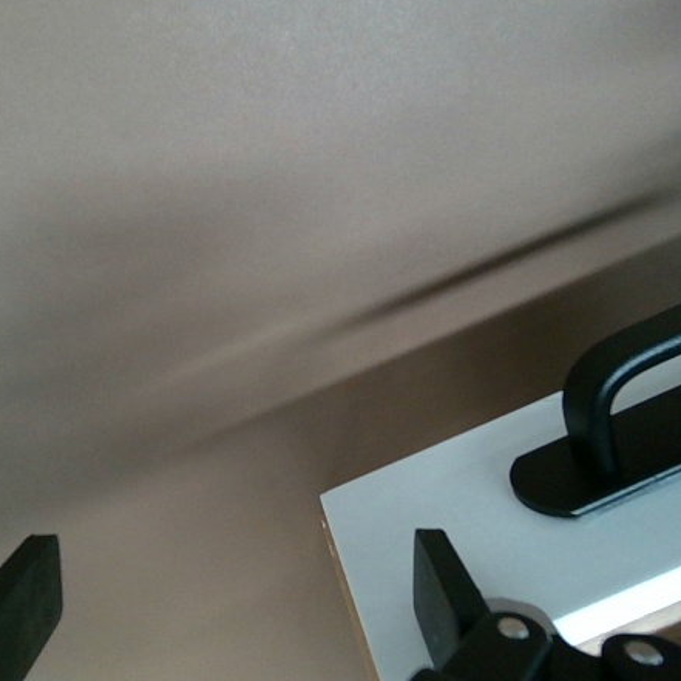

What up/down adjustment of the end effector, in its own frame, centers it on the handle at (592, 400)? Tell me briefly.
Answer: Roughly 3.7 cm up.
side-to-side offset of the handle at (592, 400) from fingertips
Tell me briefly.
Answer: 10.1 cm to the right, roughly.
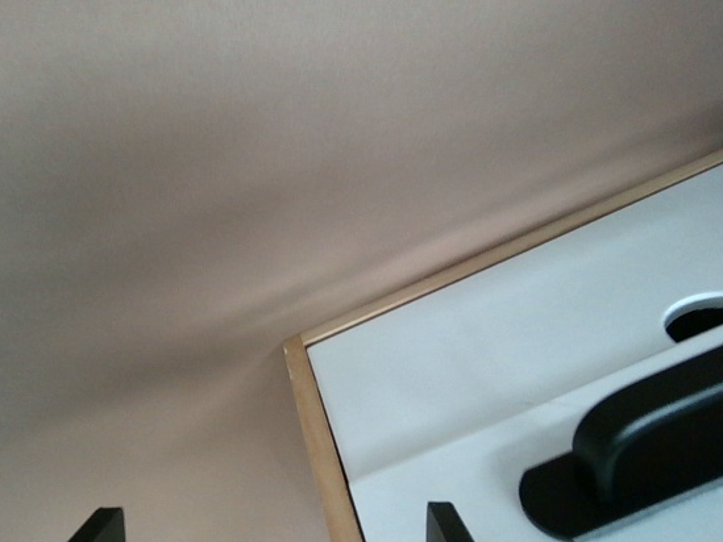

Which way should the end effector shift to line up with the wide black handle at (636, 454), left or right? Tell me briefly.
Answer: Right!
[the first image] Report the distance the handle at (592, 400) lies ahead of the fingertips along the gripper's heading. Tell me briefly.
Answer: Estimated 1.0 cm.
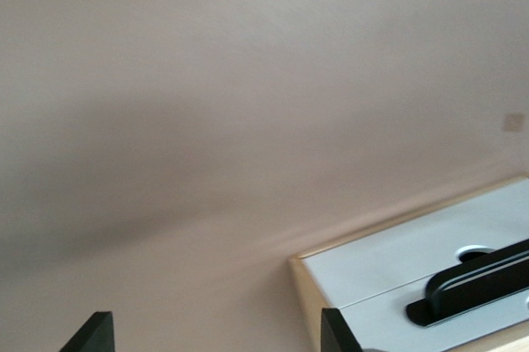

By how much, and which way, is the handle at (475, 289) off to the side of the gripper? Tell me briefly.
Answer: Estimate: 21.8 cm to the right.
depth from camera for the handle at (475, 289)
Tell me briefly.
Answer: Approximately 30.9 cm.
